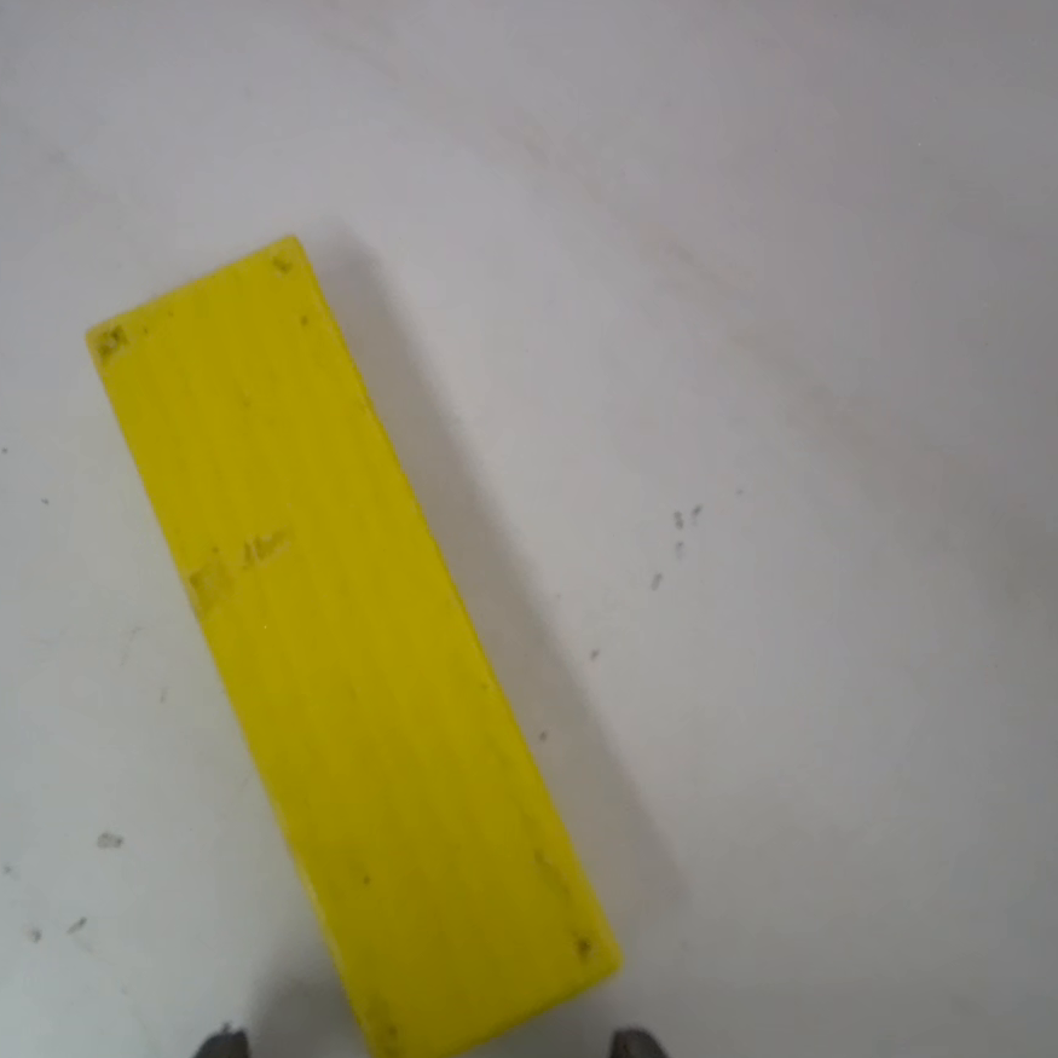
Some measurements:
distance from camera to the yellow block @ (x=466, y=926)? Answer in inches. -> About 3.4 in
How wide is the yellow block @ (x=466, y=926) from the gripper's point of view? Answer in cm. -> About 2.7 cm
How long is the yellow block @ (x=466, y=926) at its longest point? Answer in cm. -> About 8.4 cm
